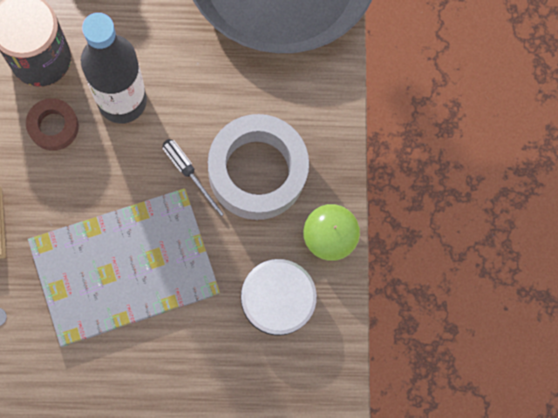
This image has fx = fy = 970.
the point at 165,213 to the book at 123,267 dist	3.1 inches
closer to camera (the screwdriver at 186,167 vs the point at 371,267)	the screwdriver at 186,167
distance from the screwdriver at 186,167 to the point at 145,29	7.3 inches
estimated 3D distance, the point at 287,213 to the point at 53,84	12.7 inches
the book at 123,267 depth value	43.6 inches
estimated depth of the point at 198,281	43.7 inches
